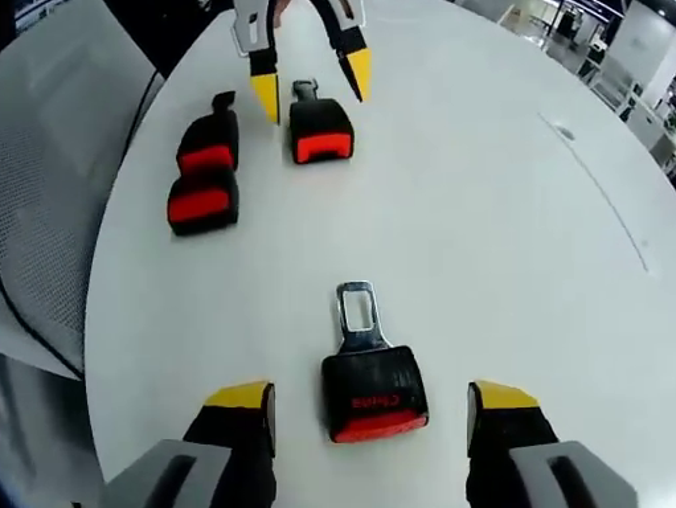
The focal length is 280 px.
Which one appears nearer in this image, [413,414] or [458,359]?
[413,414]

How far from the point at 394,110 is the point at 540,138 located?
0.754ft

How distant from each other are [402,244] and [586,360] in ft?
0.610

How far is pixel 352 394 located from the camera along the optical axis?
0.122 m

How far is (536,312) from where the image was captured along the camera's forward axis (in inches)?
6.65

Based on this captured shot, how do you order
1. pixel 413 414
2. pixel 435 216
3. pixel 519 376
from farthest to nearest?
pixel 435 216 → pixel 519 376 → pixel 413 414

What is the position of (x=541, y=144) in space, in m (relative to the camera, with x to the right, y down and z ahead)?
(0.282, -0.160, 0.296)

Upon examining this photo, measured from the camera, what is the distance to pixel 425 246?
0.635ft

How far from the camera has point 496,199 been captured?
0.225 m

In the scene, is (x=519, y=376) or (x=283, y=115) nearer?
(x=519, y=376)

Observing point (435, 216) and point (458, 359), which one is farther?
point (435, 216)

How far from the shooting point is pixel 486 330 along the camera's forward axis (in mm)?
162

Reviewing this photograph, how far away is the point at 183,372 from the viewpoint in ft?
0.461

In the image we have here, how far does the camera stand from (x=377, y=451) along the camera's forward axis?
124 millimetres

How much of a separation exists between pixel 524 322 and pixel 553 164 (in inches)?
9.87

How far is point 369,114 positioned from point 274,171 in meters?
0.131

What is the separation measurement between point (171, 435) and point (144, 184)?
0.715 ft

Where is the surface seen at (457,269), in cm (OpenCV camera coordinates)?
(8.4, 1.0, 18.5)

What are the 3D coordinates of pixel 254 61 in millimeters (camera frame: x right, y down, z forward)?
(-71, -158, 183)

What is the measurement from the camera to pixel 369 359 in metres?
0.133

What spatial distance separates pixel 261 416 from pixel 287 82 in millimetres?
367

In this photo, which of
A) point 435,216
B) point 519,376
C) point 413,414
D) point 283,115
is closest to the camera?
point 413,414

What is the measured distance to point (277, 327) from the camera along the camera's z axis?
0.523ft
